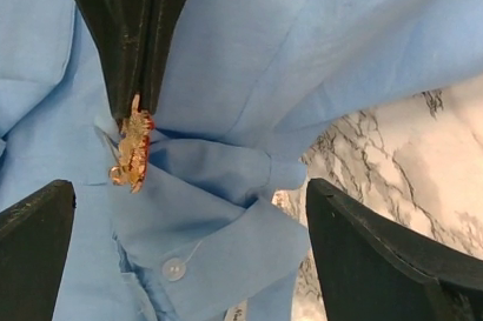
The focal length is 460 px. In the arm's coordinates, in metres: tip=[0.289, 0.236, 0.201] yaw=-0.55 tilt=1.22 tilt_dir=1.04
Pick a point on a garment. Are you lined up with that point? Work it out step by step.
Garment: pixel (319, 17)
Going straight down, the gripper lands at: (205, 227)
Gap right in the picture ~ 0.061 m
Gap up in the picture ~ 0.101 m
Picture right, in the arm's axes = (cos(yaw), sin(yaw)) = (cos(-0.55), sin(-0.55)) = (0.853, -0.523)
Picture up, in the arm's axes = (-sin(yaw), cos(yaw)) = (0.523, 0.853)
Move = gap right * picture right + gap up * picture up = 0.061 * (0.853, -0.523) + 0.101 * (0.523, 0.853) = (0.105, 0.054) m
New position = tip + move = (0.289, 0.236) + (0.105, 0.054) = (0.394, 0.290) m
Length of the move = sqrt(0.105**2 + 0.054**2) = 0.118 m
Lined up (within 0.02 m)? 0.118 >= 0.02, so no
